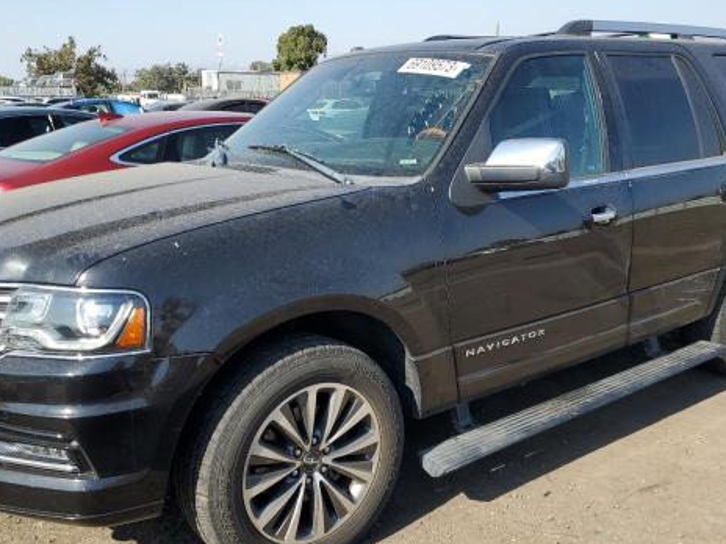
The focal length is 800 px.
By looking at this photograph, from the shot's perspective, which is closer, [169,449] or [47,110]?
[169,449]

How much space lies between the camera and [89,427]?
241 centimetres

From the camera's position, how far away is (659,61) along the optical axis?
13.7 feet

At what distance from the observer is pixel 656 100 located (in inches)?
160

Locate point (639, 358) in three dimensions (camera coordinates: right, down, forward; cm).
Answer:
(174, 55, 498)

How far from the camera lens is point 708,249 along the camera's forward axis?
4275 mm

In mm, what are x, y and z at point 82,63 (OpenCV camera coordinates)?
(-18441, -13720, 53115)

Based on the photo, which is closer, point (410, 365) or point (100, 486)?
point (100, 486)

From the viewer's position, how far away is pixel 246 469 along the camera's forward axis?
2.70m

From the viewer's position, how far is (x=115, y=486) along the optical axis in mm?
2492

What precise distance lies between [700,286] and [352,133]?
2149 millimetres

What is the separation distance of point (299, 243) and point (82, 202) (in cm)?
93

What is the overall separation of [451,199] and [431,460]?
3.34ft

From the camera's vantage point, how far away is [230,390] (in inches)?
104

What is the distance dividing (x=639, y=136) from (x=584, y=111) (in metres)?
0.36

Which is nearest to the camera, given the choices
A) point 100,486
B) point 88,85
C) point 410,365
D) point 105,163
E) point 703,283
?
point 100,486

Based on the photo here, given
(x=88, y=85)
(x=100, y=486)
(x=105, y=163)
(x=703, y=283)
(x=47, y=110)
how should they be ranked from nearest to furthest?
(x=100, y=486) → (x=703, y=283) → (x=105, y=163) → (x=47, y=110) → (x=88, y=85)

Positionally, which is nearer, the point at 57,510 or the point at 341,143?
the point at 57,510

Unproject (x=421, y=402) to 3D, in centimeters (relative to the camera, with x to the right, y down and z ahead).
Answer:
(23, 52, 315)

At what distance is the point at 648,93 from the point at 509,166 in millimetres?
1384

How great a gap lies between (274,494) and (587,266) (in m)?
1.73

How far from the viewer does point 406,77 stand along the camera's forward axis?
365 centimetres

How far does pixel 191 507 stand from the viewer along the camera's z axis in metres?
2.69
